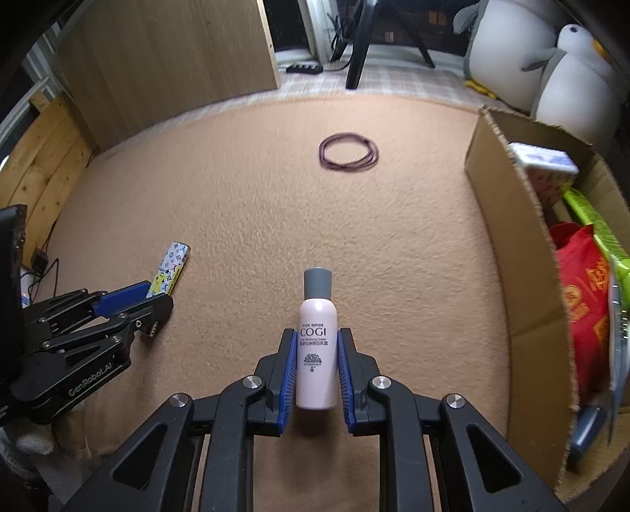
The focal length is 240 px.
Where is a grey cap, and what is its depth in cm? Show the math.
Pixel: (318, 278)
Opposite edges: (317, 267), (317, 297)
Size in the image = 297 - 267 = 30 px
Actual size ≈ 1.6 cm
Depth = focal length × actual size / size in the image = 240 × 1.6 / 30 = 12.8 cm
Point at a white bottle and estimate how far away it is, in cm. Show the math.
Pixel: (315, 386)
Opposite edges: (297, 338), (336, 338)
Size in the image = 336 - 297 = 39 px
Actual size ≈ 1.8 cm
Depth = focal length × actual size / size in the image = 240 × 1.8 / 39 = 11.1 cm
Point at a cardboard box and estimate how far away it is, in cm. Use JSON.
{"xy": [502, 173], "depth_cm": 11.1}
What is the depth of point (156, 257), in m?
0.197
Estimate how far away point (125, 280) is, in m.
0.197
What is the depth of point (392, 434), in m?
0.053
